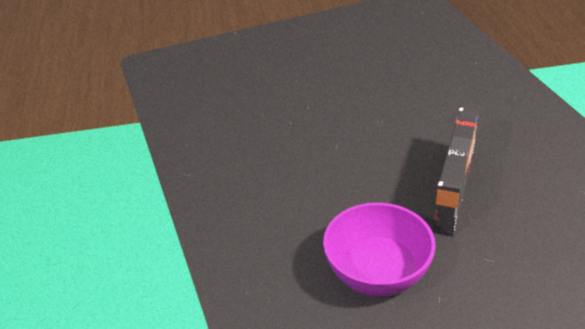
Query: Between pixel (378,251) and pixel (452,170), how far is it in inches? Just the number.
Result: 3.2
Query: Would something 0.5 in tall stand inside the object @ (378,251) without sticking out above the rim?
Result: Yes
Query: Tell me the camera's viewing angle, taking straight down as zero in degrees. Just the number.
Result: 49
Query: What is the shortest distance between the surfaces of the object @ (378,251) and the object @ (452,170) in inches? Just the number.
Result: 0.7
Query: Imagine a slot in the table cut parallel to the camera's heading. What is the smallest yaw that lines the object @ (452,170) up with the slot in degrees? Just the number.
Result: 22
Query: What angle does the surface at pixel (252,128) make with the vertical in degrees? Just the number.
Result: 90
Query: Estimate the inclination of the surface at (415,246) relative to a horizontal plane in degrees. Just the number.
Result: 61
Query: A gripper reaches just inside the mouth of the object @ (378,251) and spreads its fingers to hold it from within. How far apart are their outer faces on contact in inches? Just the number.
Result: 2.9
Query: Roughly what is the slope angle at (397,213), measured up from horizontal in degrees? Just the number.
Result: 78
